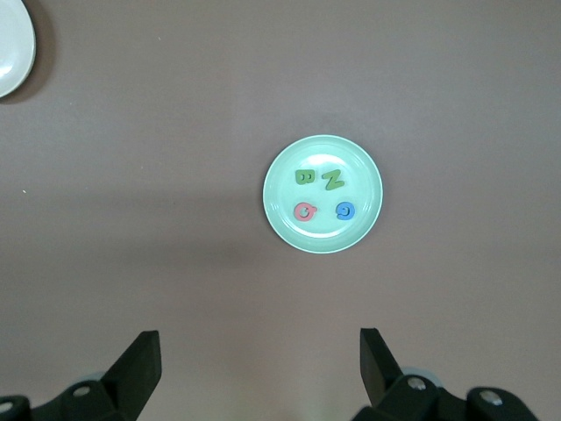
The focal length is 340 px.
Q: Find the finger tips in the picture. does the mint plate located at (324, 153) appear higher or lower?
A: higher
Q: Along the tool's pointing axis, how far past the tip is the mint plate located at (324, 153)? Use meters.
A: 0.421 meters
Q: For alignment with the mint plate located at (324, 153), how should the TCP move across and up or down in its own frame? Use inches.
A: 3.4 inches right, 4.3 inches up
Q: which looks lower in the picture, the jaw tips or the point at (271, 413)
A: the point at (271, 413)
